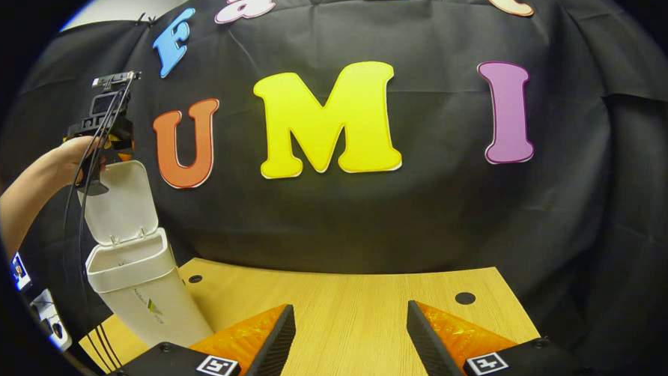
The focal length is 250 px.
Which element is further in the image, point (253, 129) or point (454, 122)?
point (253, 129)

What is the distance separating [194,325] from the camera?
35.7cm

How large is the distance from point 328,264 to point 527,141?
27.13 inches

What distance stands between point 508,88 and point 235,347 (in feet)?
2.336

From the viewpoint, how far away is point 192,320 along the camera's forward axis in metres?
0.356

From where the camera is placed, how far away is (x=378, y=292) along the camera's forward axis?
23.07 inches

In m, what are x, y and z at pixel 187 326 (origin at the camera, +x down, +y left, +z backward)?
(0.314, 0.311, -0.344)

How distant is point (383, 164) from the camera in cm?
54.1

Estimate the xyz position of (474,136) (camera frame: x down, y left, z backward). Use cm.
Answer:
(-14.3, -32.8, -48.6)

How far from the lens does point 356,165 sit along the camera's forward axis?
0.552m

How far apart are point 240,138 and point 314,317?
0.548 m

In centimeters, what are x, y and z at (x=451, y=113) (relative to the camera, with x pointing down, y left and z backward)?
(-20.1, -26.8, -48.8)

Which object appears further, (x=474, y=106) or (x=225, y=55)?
(x=225, y=55)

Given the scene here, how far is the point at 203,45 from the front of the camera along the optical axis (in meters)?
0.566

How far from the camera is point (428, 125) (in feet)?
1.655

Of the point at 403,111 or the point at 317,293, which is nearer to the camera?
the point at 403,111

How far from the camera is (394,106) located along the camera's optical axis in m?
0.512

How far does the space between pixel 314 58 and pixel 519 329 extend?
0.904m

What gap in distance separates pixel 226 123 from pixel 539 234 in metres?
0.983

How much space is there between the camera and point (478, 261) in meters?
0.600

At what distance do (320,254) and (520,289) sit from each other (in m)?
0.713
